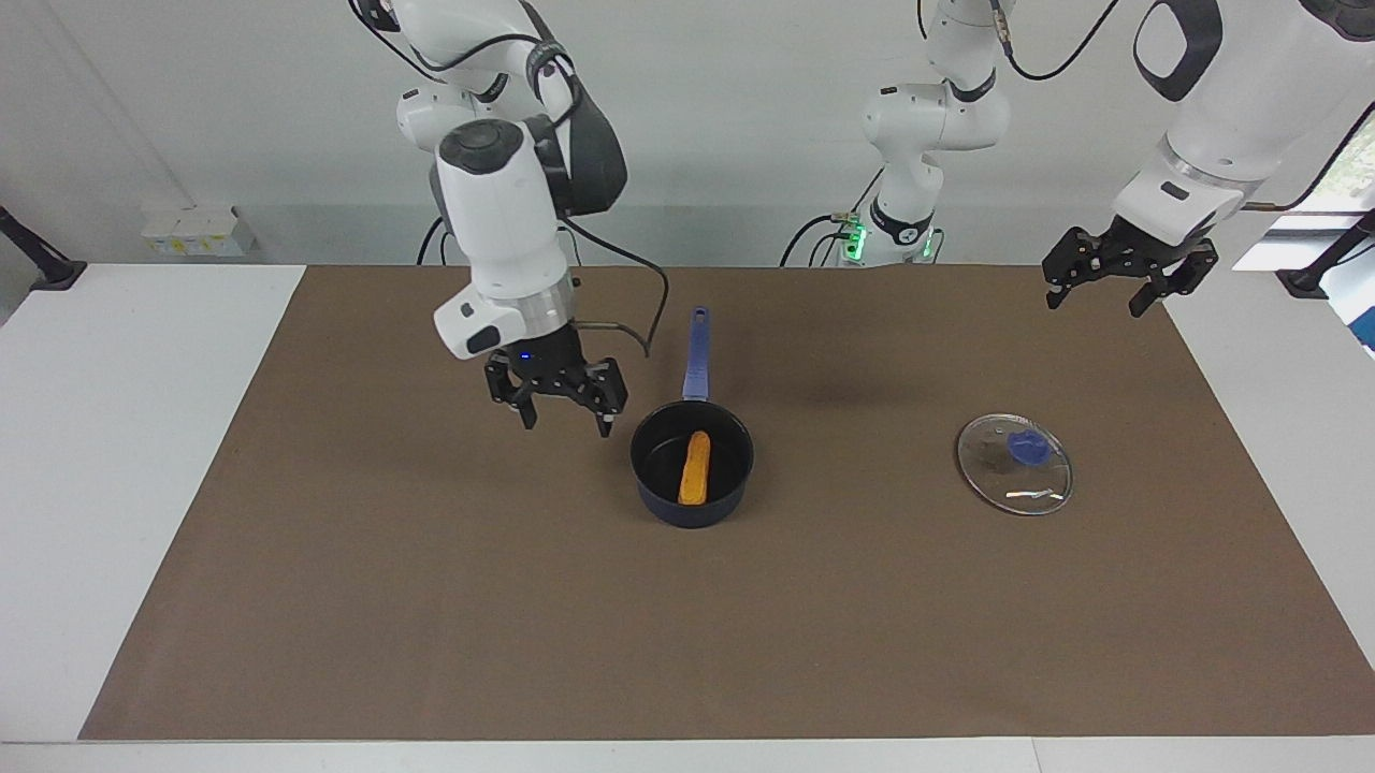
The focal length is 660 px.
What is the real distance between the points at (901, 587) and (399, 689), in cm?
65.2
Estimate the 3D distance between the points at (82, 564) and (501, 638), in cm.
58.4
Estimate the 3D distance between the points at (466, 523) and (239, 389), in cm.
47.0
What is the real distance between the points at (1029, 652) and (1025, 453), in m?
0.275
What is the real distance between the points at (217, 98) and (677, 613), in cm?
170.2
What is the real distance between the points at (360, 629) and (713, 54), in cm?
139.8
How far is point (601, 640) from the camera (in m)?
0.839
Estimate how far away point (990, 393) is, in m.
1.072
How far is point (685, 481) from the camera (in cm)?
93.2
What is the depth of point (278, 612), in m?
0.854
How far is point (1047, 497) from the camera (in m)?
0.969
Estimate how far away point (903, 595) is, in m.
0.879
